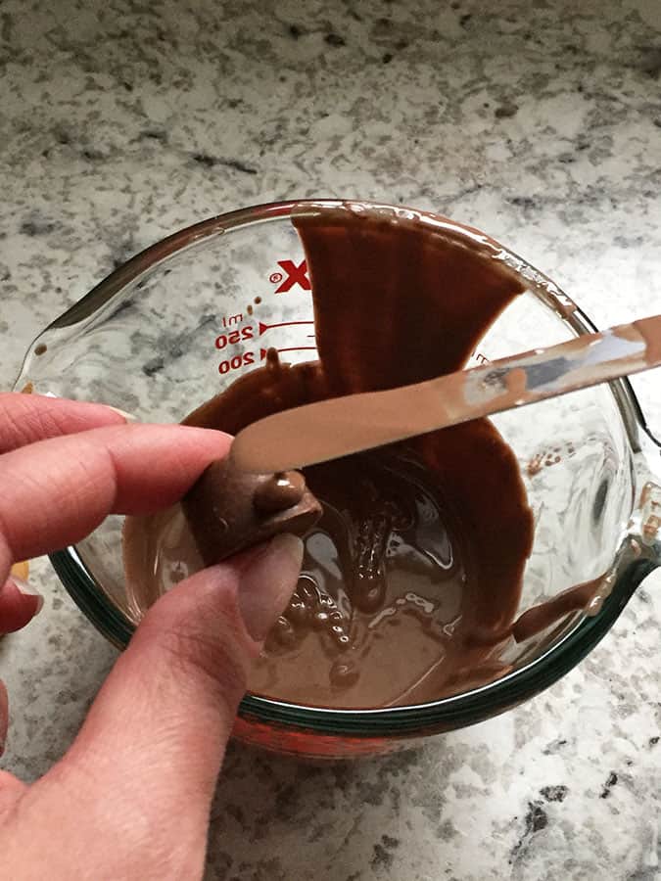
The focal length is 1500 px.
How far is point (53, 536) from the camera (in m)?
0.246
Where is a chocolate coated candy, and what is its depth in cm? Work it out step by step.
Position in the image: (246, 509)
Edge pixels: (186, 518), (315, 498)
Apparent size = sqrt((315 - 186)^2 + (518 - 498)^2) = 131 px
Real size ≈ 2.2 cm
Distance from the camera = focal length * real size / apparent size = 1500 * 2.2 / 131 = 25.2 cm
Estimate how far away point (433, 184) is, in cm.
36.6
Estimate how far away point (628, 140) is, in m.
0.374
